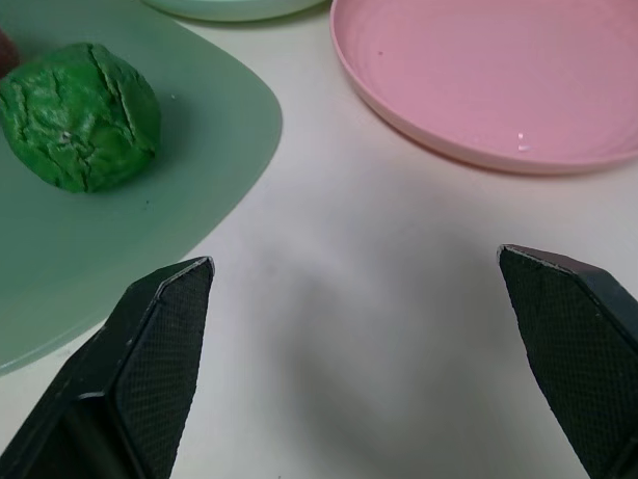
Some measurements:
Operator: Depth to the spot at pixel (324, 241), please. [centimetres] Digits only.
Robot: 17.6
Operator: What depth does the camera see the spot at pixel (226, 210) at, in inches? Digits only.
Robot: 7.1
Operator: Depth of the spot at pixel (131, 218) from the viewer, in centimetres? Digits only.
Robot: 17.5
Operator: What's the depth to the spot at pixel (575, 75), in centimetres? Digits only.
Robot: 22.3
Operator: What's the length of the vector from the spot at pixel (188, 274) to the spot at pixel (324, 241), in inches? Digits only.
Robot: 3.8
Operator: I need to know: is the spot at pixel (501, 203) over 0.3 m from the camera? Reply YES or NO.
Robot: NO.
